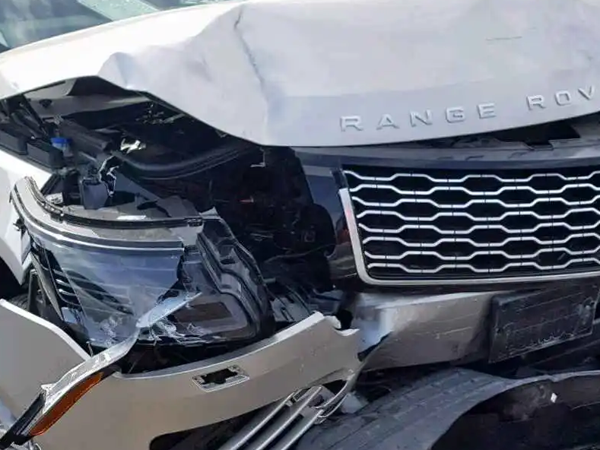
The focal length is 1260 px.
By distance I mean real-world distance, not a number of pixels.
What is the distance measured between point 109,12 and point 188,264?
1.55 meters

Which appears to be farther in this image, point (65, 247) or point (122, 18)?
point (122, 18)

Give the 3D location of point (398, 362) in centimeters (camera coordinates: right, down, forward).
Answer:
(23, 32, 294)

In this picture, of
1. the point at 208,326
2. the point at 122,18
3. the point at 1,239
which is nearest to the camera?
the point at 208,326

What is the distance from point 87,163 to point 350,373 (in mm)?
998

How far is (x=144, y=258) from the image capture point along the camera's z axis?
2.83m

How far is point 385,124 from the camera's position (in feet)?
9.64

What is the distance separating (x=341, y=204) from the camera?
2.91 m

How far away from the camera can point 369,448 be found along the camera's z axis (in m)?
2.77

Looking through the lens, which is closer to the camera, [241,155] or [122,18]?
[241,155]

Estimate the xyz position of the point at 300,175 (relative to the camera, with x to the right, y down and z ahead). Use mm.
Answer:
(0, -118, 2982)

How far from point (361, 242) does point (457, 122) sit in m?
0.38

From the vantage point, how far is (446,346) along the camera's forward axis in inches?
117

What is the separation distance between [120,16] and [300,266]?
1.43 m

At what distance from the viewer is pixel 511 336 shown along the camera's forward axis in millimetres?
3014

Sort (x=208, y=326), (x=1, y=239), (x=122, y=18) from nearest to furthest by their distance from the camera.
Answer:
(x=208, y=326)
(x=1, y=239)
(x=122, y=18)

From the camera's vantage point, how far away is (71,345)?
2804mm

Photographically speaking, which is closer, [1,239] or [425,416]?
[425,416]

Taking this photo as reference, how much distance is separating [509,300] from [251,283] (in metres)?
0.63

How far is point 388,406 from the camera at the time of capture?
9.46ft

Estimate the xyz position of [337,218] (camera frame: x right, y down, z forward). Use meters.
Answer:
(0.09, -0.02, 2.91)

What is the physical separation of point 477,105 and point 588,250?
0.45 metres

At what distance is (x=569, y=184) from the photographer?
3.04m
